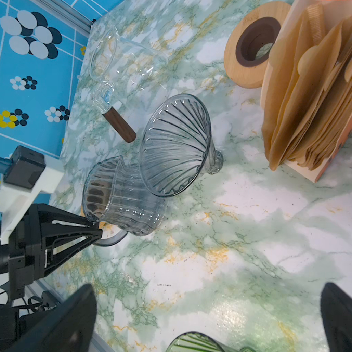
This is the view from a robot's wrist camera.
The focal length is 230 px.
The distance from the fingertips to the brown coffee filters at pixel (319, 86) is 0.147 m.
